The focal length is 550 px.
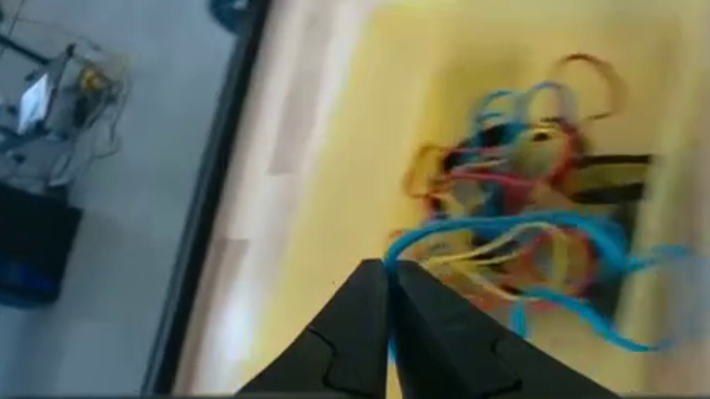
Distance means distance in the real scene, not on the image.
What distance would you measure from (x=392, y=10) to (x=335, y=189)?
0.380ft

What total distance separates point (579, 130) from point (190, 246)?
0.322 meters

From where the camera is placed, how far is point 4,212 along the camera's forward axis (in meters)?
2.358

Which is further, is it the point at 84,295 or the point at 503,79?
the point at 84,295

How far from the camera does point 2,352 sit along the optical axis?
103.84 inches

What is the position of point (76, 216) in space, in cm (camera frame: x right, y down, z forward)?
(-134.5, 8.1, 258.3)

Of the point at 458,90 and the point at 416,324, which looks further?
the point at 458,90

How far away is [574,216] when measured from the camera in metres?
0.264

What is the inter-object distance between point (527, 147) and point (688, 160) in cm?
7.4

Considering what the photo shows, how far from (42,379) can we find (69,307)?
32.3 centimetres

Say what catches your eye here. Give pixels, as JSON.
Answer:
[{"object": "blue rubber band", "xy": [579, 307]}]

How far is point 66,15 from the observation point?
362.9cm

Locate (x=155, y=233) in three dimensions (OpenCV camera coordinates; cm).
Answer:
(-80.4, 13.5, 217.2)

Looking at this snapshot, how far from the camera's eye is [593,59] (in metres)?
0.294

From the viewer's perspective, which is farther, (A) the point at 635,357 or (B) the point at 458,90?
(B) the point at 458,90

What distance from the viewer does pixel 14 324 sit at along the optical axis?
2.659 metres

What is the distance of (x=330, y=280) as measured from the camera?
34.9 cm

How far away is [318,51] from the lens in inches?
18.54
